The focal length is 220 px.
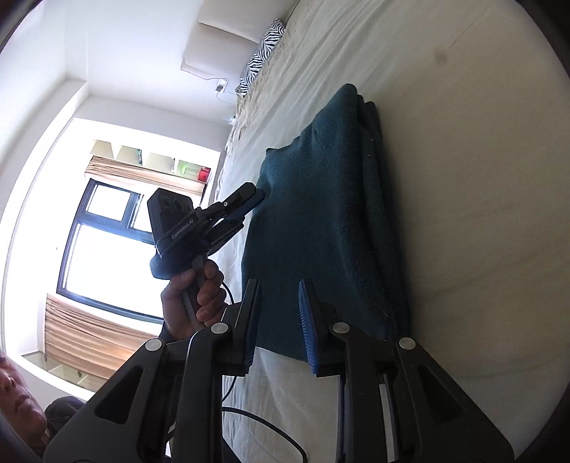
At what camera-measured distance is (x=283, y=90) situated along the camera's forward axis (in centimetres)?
50.3

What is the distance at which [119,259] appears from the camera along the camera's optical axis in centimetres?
224.9

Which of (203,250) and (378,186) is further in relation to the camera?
(203,250)

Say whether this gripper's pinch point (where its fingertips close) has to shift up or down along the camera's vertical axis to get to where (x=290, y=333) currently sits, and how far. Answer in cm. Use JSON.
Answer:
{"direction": "down", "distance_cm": 6.2}

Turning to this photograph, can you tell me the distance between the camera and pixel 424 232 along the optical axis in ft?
0.366

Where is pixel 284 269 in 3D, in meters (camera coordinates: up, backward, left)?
(-0.042, -0.215, -0.005)

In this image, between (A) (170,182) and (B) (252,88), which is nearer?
(B) (252,88)

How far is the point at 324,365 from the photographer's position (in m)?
0.063

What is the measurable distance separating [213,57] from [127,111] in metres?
1.273

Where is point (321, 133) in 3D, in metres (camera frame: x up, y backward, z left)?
(0.090, -0.196, -0.041)

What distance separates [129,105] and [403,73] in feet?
9.068

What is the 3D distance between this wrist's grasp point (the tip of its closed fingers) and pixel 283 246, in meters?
0.097

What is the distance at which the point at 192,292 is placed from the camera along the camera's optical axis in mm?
251

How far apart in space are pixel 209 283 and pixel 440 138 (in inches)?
10.58

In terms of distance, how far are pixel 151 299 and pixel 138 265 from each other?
0.473m

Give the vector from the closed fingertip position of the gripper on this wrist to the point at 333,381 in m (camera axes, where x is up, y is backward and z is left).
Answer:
(-0.085, -0.010, -0.042)

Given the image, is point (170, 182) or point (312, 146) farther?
point (170, 182)

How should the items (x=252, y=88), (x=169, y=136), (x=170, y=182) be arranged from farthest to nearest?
(x=170, y=182) → (x=169, y=136) → (x=252, y=88)

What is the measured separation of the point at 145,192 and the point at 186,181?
2.014 ft

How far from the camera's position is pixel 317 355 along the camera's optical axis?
6.7cm

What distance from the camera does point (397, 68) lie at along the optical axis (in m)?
0.145

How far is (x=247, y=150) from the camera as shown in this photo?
0.681m

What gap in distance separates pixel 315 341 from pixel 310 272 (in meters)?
0.114

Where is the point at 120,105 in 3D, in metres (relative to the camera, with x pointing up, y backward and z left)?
(1.406, -1.727, 1.828)

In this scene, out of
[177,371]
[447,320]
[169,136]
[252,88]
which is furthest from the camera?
[169,136]

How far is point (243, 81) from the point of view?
4.184 feet

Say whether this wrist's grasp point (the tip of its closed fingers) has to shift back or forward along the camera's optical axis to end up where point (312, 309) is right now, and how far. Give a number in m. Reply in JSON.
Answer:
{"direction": "back", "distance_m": 0.040}
